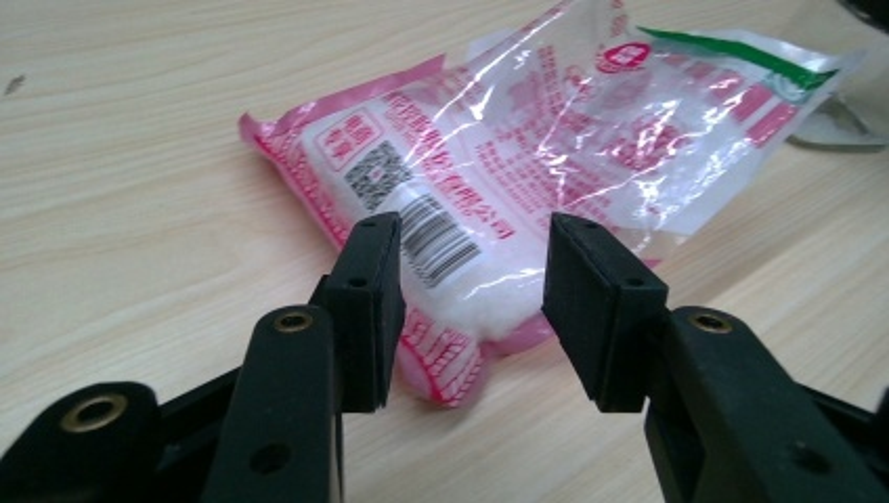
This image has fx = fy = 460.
To line the barcode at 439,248 up vertically with the packet at 613,122 in the picture, must the barcode slide to the right? yes
To centre the packet at 613,122, which direction would be counterproductive to pan, left or right? left
If you convert top-origin pixel y to y-up coordinates using y' = height - y, which has the larger y', the packet at 613,122 or the barcode? the packet
